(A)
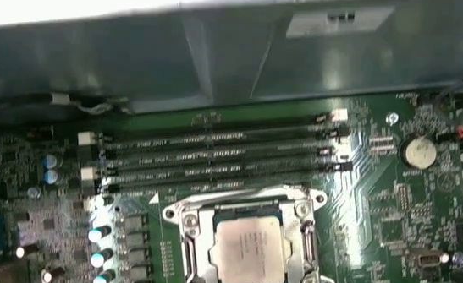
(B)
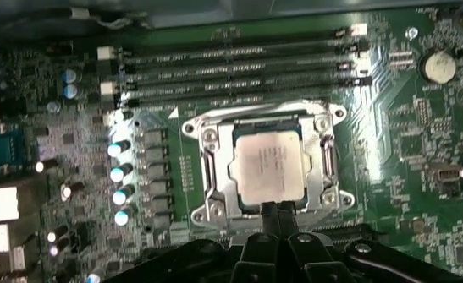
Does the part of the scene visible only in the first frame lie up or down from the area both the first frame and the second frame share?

up

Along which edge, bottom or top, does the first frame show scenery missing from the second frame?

top

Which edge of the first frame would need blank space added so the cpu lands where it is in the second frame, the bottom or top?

bottom

